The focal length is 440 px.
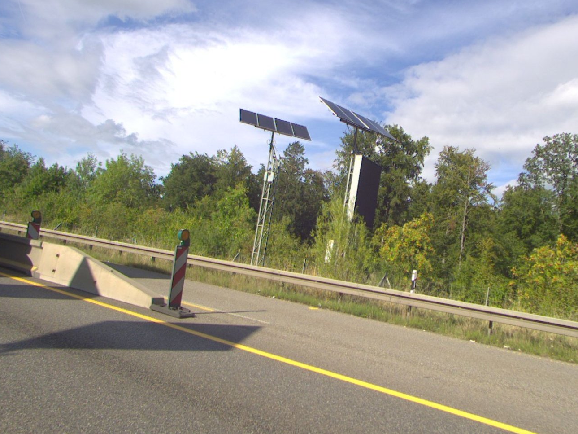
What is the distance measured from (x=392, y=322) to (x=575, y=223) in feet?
188

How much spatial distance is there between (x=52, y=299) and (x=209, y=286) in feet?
17.4

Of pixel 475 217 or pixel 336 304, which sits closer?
pixel 336 304

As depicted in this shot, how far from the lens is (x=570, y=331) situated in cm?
848

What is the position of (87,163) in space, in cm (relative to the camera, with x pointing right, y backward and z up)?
(-2580, -6023, 651)

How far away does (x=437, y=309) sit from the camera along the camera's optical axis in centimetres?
1011

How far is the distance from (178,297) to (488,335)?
22.0ft

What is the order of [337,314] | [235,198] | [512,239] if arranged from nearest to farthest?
[337,314]
[235,198]
[512,239]

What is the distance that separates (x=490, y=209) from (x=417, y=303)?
49.2 m

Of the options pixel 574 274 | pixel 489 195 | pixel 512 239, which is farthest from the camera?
pixel 512 239

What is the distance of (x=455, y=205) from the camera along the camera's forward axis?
56.2 meters

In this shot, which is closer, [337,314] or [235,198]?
[337,314]

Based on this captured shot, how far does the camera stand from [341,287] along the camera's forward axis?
462 inches

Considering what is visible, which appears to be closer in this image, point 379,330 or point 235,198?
point 379,330

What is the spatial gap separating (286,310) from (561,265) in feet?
48.5

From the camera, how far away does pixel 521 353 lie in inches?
324

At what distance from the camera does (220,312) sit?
885cm

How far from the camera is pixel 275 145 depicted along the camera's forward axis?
17233mm

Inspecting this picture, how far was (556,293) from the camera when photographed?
55.1 feet

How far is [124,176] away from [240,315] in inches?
1954

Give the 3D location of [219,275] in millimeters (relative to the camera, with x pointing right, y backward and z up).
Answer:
(-2212, -14433, -1818)

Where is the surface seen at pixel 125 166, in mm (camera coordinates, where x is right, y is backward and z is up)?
(-18929, -54051, 5532)

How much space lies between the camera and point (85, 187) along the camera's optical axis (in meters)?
59.5
